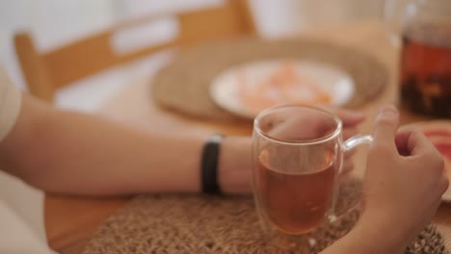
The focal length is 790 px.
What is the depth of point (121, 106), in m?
1.019
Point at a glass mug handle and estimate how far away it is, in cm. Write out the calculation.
Position in the image: (344, 150)
Edge pixels: (333, 221), (358, 135)
Size in the image = √((358 − 333)² + (221 − 135)²) = 90 px
True size ≈ 8.2 cm
Distance = focal length × true size / size in the image = 790 × 8.2 / 90 = 72.0 cm
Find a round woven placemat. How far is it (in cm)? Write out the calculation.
Position in the image: (230, 53)
Edge pixels: (151, 82), (377, 61)
Size in the image = √((377 − 151)² + (82 − 61)²) = 227 px
True size ≈ 30.9 cm
Distance = focal length × true size / size in the image = 790 × 30.9 / 227 = 107.5 cm
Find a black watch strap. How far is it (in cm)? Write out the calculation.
Position in the image: (211, 165)
Edge pixels: (209, 193), (214, 135)
Size in the image = √((214 − 209)² + (193 − 135)²) = 58 px
True size ≈ 6.2 cm
Distance = focal length × true size / size in the image = 790 × 6.2 / 58 = 84.4 cm
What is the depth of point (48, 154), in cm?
83.8
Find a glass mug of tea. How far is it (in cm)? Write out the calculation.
Position in the image: (297, 170)
Edge pixels: (285, 247), (306, 107)
Size in the image = √((306 − 285)² + (247 − 107)²) = 142 px
True size ≈ 13.0 cm
Distance = focal length × true size / size in the image = 790 × 13.0 / 142 = 72.3 cm
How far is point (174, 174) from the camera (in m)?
0.824
